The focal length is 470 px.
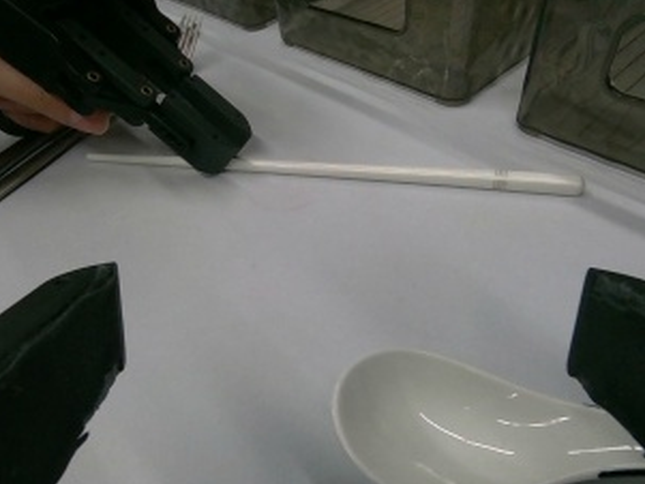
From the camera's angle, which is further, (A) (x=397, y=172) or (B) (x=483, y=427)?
(A) (x=397, y=172)

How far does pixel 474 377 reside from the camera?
136mm

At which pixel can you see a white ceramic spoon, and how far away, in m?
(463, 416), 0.131 m

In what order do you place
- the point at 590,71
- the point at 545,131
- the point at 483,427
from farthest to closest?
the point at 545,131
the point at 590,71
the point at 483,427

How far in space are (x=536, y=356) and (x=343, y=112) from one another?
161 mm

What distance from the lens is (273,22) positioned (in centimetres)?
34.9

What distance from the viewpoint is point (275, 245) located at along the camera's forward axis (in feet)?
0.646

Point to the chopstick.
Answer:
(401, 174)

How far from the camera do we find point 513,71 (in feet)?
0.862

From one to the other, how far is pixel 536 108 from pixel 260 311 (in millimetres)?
155

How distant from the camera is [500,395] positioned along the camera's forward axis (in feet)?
0.435

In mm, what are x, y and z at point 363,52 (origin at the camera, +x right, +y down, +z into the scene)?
(23, -110, 273)

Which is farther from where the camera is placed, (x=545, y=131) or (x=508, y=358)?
(x=545, y=131)

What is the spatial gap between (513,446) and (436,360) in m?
0.029

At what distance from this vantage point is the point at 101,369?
7.0 centimetres

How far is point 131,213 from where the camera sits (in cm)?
22.3

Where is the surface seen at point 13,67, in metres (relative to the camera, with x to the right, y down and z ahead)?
(-0.134, -0.076, 0.194)

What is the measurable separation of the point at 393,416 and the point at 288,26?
0.266 meters

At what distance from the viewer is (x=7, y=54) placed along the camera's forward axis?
0.188 meters
